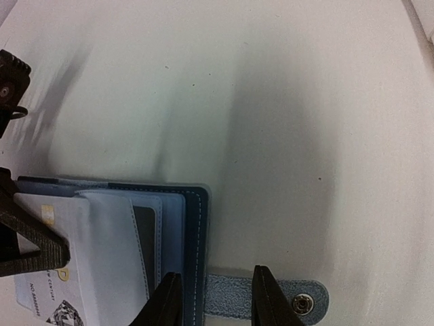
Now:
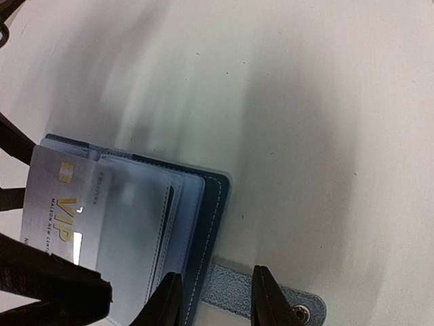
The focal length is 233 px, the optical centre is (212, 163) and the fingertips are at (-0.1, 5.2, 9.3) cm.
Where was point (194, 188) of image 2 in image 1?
[175, 206]
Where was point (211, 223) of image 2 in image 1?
[197, 236]
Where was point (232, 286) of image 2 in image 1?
[230, 292]
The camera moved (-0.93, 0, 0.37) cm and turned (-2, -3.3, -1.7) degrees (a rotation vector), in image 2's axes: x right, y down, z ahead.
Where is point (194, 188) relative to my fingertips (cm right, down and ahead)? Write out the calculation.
In image 1: (175, 206)
Lens distortion: small
Without the rotation = (175, 206) rotated by (2, 3.3, 1.7) degrees = (188, 196)
Parallax in y = 196 - 188 = 8 px, too small to triangulate
Estimated depth ~ 10.5 cm
Right of the camera = (x - centre x) * depth / focal length = (194 - 212) * 10.5 / 233 = -0.8 cm
Down from the camera = (y - centre y) * depth / focal length = (188 - 163) * 10.5 / 233 = 1.1 cm
From the fingertips = (right, down, depth) - fingertips = (-0.8, 1.1, 10.5) - (-0.1, 5.2, 9.3) = (-0.7, -4.1, 1.2) cm
Would closing now pinch that exact spot? no
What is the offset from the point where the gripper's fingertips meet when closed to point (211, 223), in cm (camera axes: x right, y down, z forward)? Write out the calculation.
In image 1: (197, 236)
Lens distortion: small
Without the rotation = (197, 236) rotated by (2, 3.3, 1.7) degrees = (209, 227)
Parallax in y = 227 - 223 = 4 px, too small to triangulate
Estimated depth ~ 10.7 cm
Right of the camera = (x - centre x) * depth / focal length = (211 - 212) * 10.7 / 233 = 0.0 cm
Down from the camera = (y - centre y) * depth / focal length = (223 - 163) * 10.7 / 233 = 2.8 cm
From the fingertips = (right, down, depth) - fingertips = (0.0, 2.8, 10.7) - (-0.1, 5.2, 9.3) = (0.1, -2.4, 1.4) cm
Would closing now pinch that exact spot? no
